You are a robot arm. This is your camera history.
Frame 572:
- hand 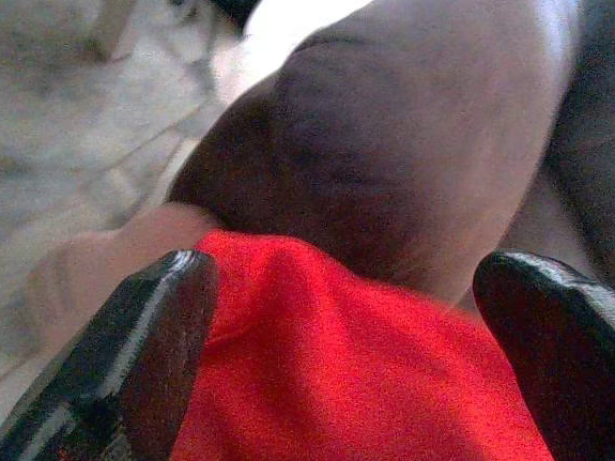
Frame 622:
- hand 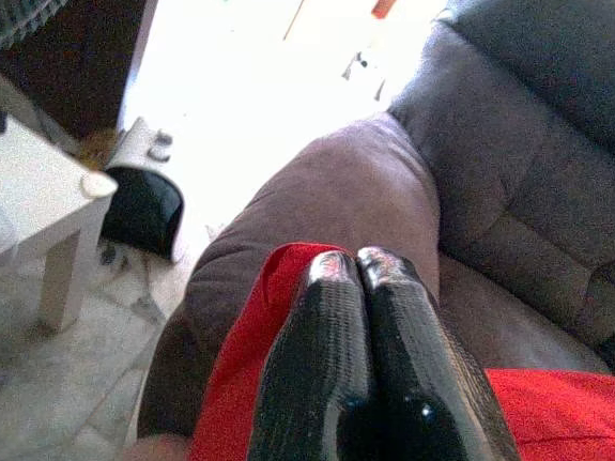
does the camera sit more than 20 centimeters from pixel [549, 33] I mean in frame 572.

Yes.

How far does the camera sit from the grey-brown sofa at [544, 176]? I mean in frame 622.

75.2 centimeters.

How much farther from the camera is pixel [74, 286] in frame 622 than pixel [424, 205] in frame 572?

44.0 centimeters.

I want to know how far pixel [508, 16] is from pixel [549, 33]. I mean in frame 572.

9.9 centimeters.

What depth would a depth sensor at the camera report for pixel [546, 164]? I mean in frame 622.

74.8 centimeters.

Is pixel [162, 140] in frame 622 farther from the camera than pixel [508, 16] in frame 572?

Yes.

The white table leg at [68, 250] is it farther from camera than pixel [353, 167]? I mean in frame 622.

Yes.

